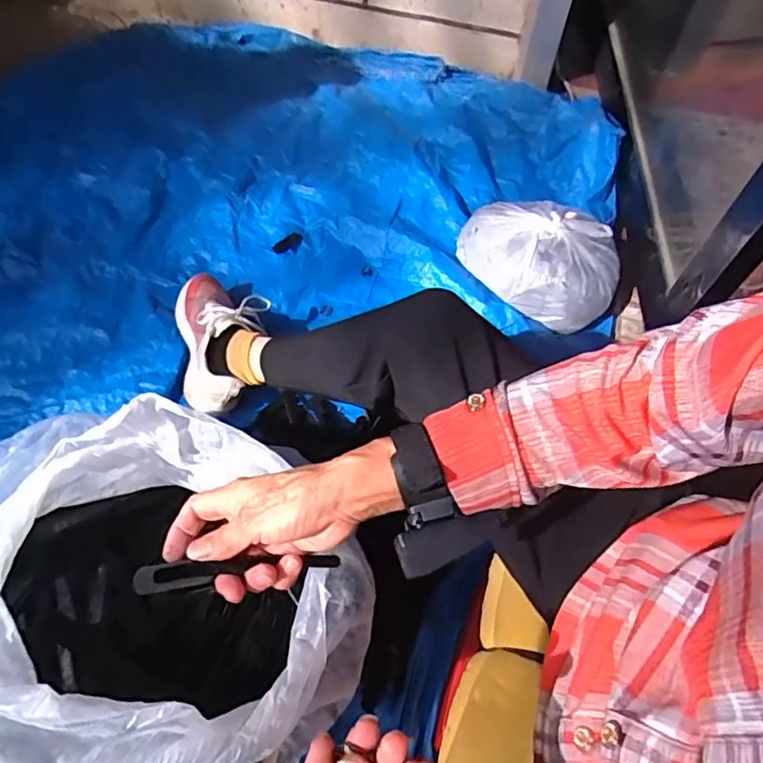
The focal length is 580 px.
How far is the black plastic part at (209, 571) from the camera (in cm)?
39.3
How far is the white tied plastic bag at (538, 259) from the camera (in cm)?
99.1
